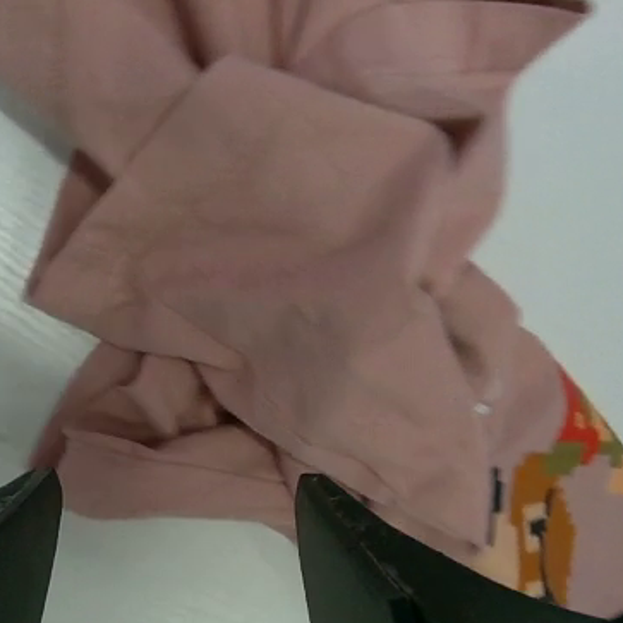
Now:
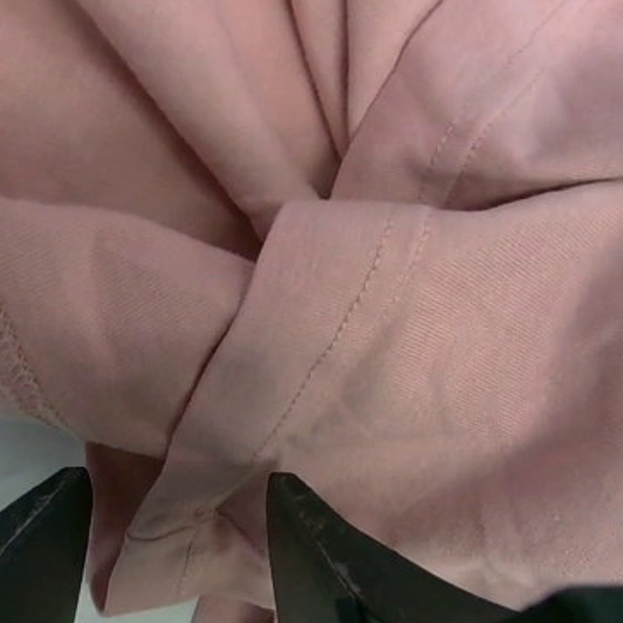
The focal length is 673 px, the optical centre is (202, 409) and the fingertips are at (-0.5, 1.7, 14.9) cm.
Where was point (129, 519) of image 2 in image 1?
[71, 231]
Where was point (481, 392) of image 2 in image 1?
[318, 207]
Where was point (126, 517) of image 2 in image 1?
[69, 228]
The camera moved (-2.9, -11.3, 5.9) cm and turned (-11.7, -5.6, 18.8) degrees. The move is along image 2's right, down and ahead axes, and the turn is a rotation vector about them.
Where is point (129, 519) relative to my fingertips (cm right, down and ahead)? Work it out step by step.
In image 1: (71, 231)
Lens distortion: small
Corrected for the turn = (71, 231) rotated by (11.7, 5.6, -18.8) degrees = (55, 126)
Disparity in y = 126 − 519 = -393 px
Pixels from centre = 126 − 409 = -283 px
Depth = (focal length × move down − pixels from centre × move ahead) ÷ disparity = (673 × (-11.3) − (-283) × 5.9) ÷ (-393) = (-7604.9 − (-1669.7)) ÷ (-393) = -5935.2 ÷ (-393) = 15.1 cm
Right of the camera = (x − centre x) × depth ÷ focal length = (129 − 202) × 15.1 ÷ 673 = -1.6 cm
Down from the camera = (y − centre y) × depth ÷ focal length = (519 − 409) × 15.1 ÷ 673 = 2.5 cm
Offset = (right, down, depth) − fingertips = (-1.6, 2.5, 15.1) − (-0.5, 1.7, 14.9) = (-1.1, 0.8, 0.2) cm
Would closing now pinch that exact spot? yes
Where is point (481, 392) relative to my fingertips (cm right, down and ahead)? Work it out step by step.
In image 1: (318, 207)
Lens distortion: small
Corrected for the turn = (318, 207) rotated by (11.7, 5.6, -18.8) degrees = (296, 0)
Disparity in y = 0 − 392 = -392 px
Pixels from centre = 0 − 409 = -409 px
Depth = (focal length × move down − pixels from centre × move ahead) ÷ disparity = (673 × (-11.3) − (-409) × 5.9) ÷ (-392) = (-7604.9 − (-2413.1)) ÷ (-392) = -5191.8 ÷ (-392) = 13.2 cm
Right of the camera = (x − centre x) × depth ÷ focal length = (481 − 202) × 13.2 ÷ 673 = 5.5 cm
Down from the camera = (y − centre y) × depth ÷ focal length = (392 − 409) × 13.2 ÷ 673 = -0.3 cm
Offset = (right, down, depth) − fingertips = (5.5, -0.3, 13.2) − (-0.5, 1.7, 14.9) = (6.0, -2.0, -1.7) cm
Would closing now pinch that exact spot? no
